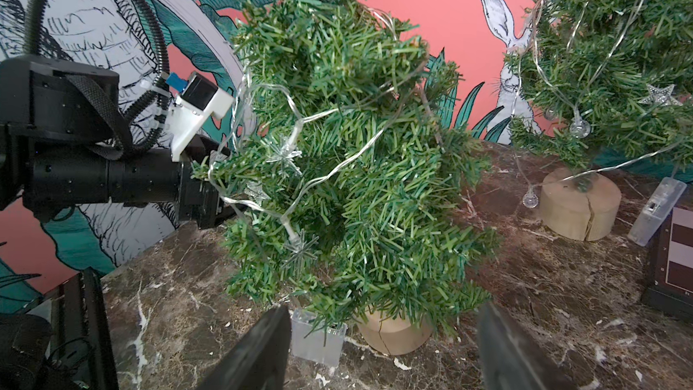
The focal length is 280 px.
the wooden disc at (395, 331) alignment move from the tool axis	Right: 1.5 cm, down: 19.9 cm
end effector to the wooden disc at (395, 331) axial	13.2 cm
